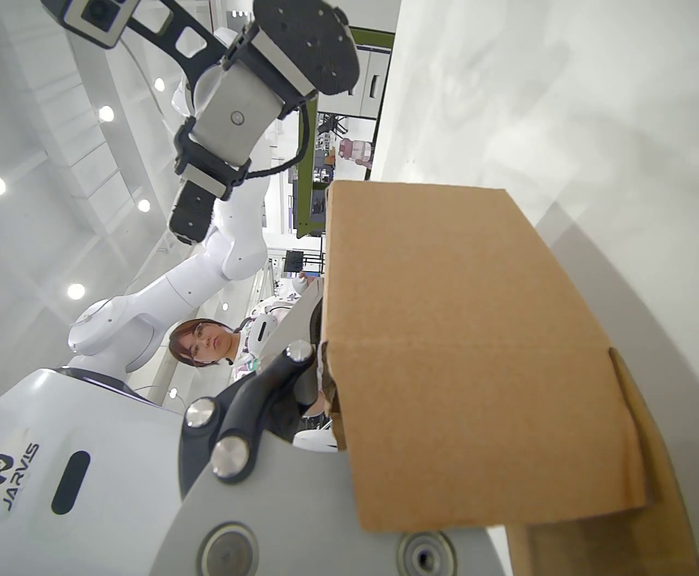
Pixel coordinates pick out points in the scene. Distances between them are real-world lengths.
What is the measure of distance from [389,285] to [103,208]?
5512 millimetres

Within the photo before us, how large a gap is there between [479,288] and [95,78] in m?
5.79

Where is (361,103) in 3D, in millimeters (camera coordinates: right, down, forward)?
(70, -906, 1403)

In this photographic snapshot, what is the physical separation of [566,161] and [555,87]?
0.04 meters

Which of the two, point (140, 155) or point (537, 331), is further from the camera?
point (140, 155)

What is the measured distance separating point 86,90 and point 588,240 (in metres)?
5.89

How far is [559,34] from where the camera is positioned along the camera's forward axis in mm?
111

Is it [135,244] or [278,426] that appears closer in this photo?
[278,426]

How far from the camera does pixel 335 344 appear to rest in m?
0.07

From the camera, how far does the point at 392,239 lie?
96 mm

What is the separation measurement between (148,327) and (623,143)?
0.65m

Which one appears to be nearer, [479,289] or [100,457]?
[479,289]

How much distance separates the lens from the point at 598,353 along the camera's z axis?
67mm

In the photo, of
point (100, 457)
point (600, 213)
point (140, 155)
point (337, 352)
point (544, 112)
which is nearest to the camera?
point (337, 352)

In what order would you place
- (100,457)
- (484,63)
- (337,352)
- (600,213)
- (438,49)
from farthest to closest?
(100,457) → (438,49) → (484,63) → (600,213) → (337,352)

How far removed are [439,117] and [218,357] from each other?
1005 millimetres

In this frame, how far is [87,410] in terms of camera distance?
0.32m

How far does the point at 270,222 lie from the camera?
5.83 meters

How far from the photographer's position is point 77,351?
1.338 ft

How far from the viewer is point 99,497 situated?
0.27 metres

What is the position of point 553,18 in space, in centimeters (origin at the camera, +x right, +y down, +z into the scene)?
(10.0, -12.2, 11.3)

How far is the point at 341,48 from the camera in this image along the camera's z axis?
11.8 cm

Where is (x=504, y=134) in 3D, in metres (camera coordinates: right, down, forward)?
(0.094, -0.081, 0.152)
